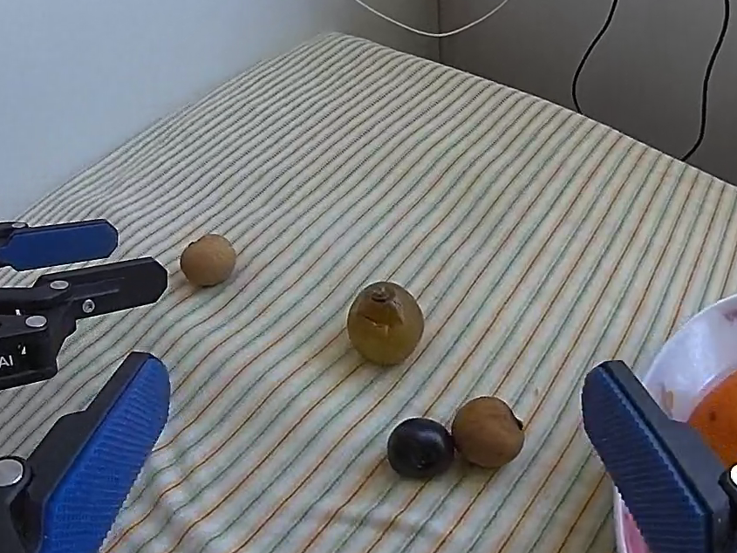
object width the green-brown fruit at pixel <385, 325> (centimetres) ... 3.2
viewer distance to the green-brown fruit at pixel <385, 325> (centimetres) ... 21.4
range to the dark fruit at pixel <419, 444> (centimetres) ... 17.8
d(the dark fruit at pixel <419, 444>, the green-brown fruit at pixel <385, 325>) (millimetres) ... 53
